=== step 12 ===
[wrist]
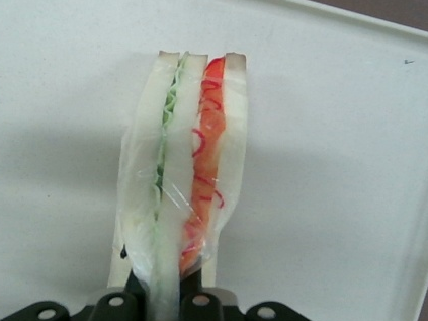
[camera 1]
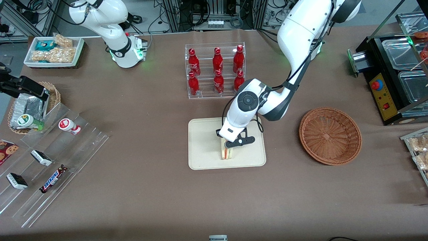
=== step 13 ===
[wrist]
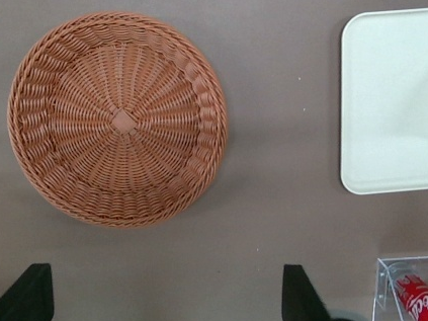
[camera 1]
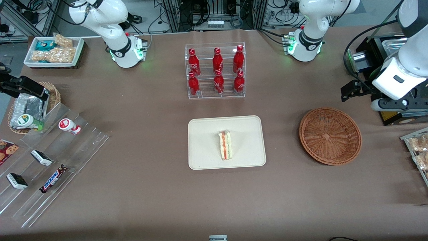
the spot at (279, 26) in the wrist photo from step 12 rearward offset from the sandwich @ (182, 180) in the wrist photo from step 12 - 0.072 metres.
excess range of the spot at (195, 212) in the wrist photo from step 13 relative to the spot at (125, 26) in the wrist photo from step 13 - 0.120 metres.
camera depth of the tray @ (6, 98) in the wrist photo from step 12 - 0.204 metres.
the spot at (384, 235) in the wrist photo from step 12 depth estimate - 0.272 metres.
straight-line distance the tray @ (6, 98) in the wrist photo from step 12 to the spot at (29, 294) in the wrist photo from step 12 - 0.115 metres.
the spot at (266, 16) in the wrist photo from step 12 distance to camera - 0.223 metres.
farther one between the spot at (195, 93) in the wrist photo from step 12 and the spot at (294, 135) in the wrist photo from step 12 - The spot at (294, 135) in the wrist photo from step 12.
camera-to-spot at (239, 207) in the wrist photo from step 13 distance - 0.614 metres.
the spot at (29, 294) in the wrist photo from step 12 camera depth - 0.229 metres.
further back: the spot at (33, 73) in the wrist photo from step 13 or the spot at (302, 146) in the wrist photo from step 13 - The spot at (302, 146) in the wrist photo from step 13.
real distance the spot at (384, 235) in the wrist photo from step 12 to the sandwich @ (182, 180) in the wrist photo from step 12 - 0.179 metres.
